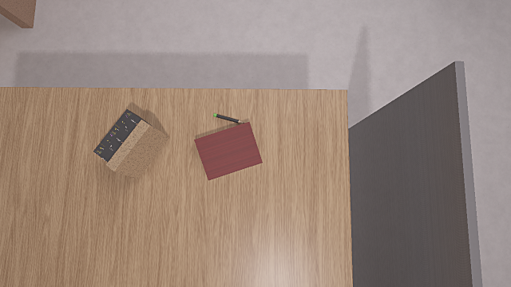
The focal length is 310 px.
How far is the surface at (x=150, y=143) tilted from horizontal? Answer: 74 degrees.
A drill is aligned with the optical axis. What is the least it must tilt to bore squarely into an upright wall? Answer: 82 degrees.
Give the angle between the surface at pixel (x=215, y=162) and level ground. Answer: 16 degrees.
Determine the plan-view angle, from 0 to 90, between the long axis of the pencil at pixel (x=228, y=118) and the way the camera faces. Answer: 71 degrees.
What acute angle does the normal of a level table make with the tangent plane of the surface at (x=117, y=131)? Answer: 90 degrees.
